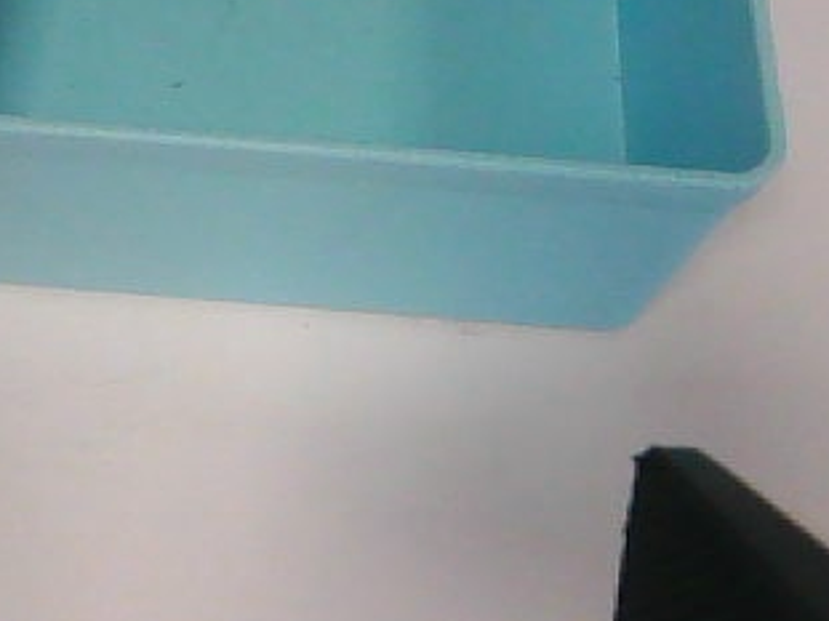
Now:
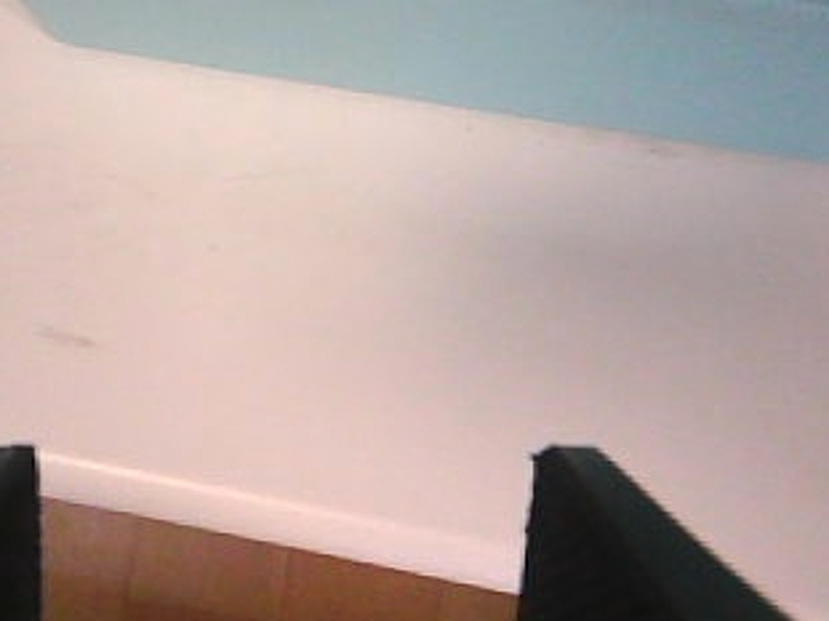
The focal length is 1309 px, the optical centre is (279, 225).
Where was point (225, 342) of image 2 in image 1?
[101, 530]
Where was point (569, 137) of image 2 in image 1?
[393, 326]
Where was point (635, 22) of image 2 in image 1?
[419, 199]
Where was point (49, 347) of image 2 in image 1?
out of view
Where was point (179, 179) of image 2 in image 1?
[53, 388]
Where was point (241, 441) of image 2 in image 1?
[120, 620]
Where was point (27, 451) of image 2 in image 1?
on the gripper
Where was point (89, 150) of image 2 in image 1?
out of view
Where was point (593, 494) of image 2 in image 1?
on the gripper
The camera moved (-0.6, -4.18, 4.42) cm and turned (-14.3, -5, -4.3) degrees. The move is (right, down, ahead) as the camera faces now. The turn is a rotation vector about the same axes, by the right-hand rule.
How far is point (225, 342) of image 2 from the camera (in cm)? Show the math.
In image 1: (101, 530)
Lens distortion: small
Corrected for the turn = (101, 530) rotated by (14.3, 5, 4.3) degrees = (210, 188)
Parallax in y = 188 - 342 = -154 px
Pixels from centre = 188 - 225 = -37 px
Depth = (focal length * move down - pixels from centre * move ahead) / parallax = (1309 * (-4.18) - (-37) * 4.42) / (-154) = (-5471.62 - (-163.54)) / (-154) = -5308.08 / (-154) = 34.5 cm
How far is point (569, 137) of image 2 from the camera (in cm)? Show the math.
In image 1: (393, 326)
Lens distortion: small
Corrected for the turn = (393, 326) rotated by (14.3, 5, 4.3) degrees = (516, 9)
Parallax in y = 9 - 137 = -128 px
Pixels from centre = 9 - 225 = -216 px
Depth = (focal length * move down - pixels from centre * move ahead) / parallax = (1309 * (-4.18) - (-216) * 4.42) / (-128) = (-5471.62 - (-954.72)) / (-128) = -4516.9 / (-128) = 35.3 cm
